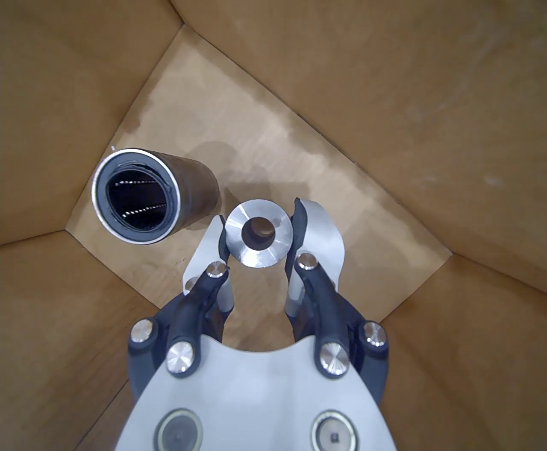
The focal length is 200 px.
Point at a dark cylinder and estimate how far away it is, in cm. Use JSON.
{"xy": [145, 194], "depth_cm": 12.9}
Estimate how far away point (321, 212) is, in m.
0.099
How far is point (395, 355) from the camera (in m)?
0.143
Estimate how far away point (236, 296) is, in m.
0.185
